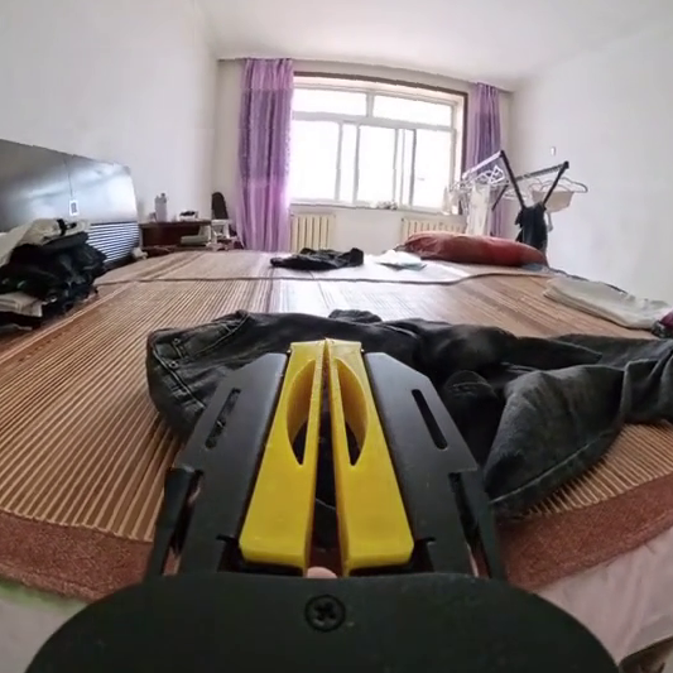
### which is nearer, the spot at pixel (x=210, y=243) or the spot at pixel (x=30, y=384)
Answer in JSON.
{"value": "spot at pixel (x=30, y=384)"}

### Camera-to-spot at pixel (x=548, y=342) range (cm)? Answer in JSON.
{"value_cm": 57.8}

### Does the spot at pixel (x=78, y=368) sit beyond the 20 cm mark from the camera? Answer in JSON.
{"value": true}

